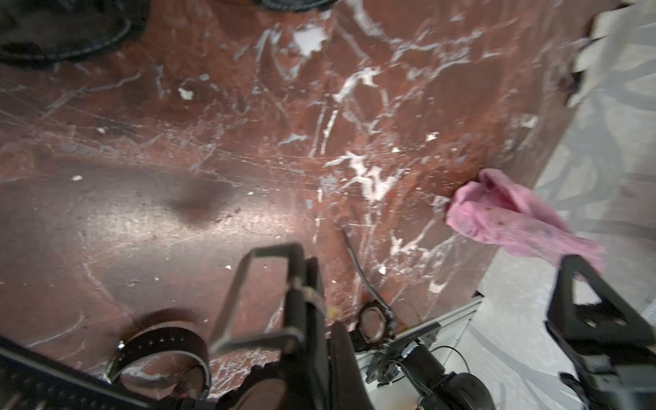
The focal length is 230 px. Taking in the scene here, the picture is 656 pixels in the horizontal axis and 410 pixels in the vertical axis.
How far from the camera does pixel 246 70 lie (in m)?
0.131

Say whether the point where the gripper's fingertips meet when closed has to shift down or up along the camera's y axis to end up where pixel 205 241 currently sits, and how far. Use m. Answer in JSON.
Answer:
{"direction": "up", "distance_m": 0.027}

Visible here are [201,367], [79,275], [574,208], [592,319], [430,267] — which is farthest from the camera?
[574,208]

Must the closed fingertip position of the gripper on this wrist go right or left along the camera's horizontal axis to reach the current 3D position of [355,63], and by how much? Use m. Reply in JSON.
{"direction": "right", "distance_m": 0.020}

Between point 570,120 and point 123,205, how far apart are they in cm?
66.3

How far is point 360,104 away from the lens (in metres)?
0.179

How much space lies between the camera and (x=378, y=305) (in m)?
0.288

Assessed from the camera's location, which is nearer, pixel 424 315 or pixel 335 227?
pixel 335 227

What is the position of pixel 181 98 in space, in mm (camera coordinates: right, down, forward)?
(-76, -52, 121)

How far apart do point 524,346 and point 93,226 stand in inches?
31.65

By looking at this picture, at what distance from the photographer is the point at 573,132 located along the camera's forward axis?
0.499 m

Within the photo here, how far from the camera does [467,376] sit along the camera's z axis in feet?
1.271

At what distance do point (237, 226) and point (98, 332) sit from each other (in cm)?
10.4

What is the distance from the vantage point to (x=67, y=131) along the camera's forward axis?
0.343ft

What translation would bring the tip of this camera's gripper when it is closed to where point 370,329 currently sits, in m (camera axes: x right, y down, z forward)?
(0.054, 0.096, 0.191)

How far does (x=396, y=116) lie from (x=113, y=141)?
195 mm

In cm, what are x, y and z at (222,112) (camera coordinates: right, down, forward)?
(-6.0, -5.0, 13.3)

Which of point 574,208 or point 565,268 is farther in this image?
point 574,208

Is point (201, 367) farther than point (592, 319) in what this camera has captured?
No

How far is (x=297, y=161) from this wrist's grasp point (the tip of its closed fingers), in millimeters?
112

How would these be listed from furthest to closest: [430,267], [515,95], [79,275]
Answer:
[430,267], [515,95], [79,275]

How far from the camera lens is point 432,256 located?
0.359 meters

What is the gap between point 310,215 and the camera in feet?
0.649

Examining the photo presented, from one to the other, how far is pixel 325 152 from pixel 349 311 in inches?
8.06

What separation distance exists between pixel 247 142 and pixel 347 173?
0.290 feet

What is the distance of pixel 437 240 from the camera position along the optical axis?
0.345 meters

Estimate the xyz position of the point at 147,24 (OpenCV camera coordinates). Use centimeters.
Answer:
(-8.1, -7.6, 10.4)
